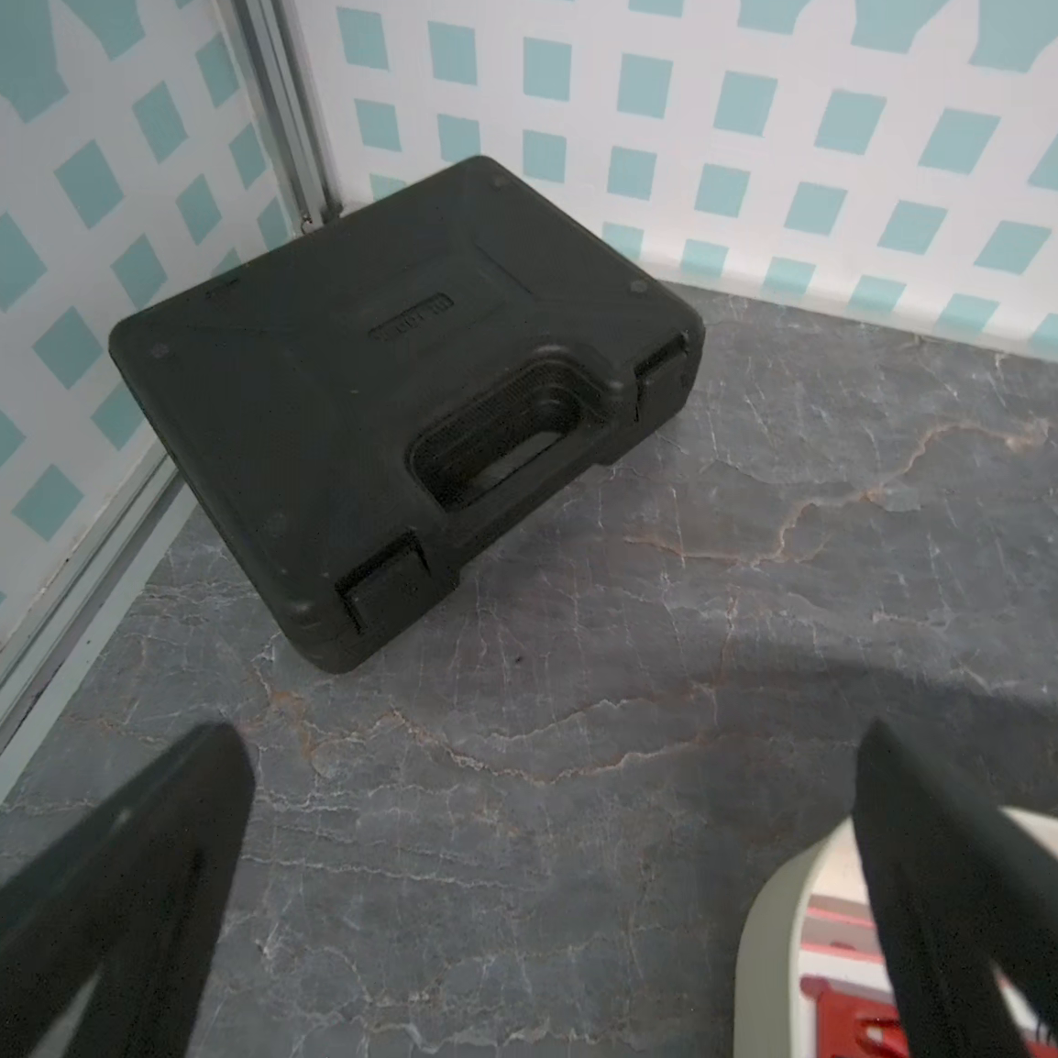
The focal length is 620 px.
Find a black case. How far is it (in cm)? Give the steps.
Pixel: (396, 389)
Edge pixels: (207, 515), (613, 250)
Span in the image = √((613 − 207)² + (515 − 250)²) = 485 px
Physical span ≈ 23.3 cm
Distance from the camera = focal length × physical span ÷ span in the image = 620 × 23.3 ÷ 485 = 29.8 cm
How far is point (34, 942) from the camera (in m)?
0.058
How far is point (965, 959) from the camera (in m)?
0.072
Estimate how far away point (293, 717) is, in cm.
26.6
